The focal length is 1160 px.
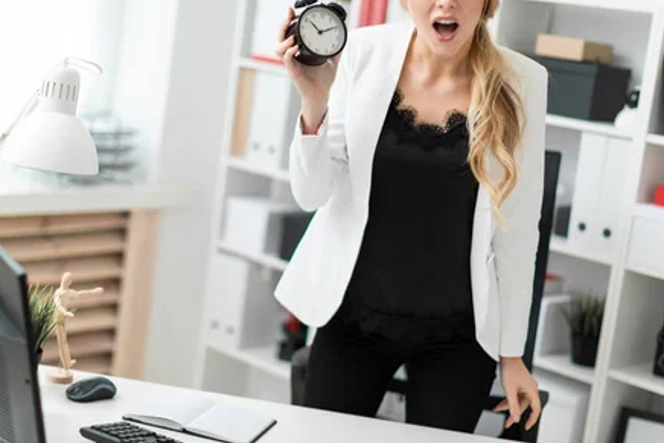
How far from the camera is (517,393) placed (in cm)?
237

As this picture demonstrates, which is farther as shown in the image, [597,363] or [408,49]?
[597,363]

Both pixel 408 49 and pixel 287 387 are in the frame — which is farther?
pixel 287 387

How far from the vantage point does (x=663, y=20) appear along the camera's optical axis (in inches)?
119

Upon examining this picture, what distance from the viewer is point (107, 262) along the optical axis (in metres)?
3.93

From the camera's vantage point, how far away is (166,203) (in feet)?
13.0

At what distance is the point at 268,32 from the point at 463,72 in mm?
1559

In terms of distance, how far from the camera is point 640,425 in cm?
319

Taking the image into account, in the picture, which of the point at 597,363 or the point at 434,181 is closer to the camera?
the point at 434,181

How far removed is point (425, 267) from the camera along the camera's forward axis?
7.62 ft

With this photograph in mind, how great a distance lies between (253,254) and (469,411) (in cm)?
166

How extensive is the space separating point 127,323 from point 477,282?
1.95 metres

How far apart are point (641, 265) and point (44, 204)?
1795 millimetres

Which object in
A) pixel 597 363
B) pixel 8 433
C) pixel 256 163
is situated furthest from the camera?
pixel 256 163

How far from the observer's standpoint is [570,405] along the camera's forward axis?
3221 mm

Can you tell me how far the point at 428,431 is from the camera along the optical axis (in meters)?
2.17

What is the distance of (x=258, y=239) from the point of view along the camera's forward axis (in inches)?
154

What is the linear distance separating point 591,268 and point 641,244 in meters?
0.39

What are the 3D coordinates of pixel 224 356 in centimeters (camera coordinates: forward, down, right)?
(417, 49, -39)

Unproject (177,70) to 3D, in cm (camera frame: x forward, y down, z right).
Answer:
(399, -52, -53)

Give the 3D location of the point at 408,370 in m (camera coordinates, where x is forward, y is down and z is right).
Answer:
(2.42, 0.31, 0.16)

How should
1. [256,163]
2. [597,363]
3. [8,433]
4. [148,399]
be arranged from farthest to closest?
[256,163] → [597,363] → [148,399] → [8,433]

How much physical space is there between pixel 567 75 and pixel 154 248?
62.2 inches
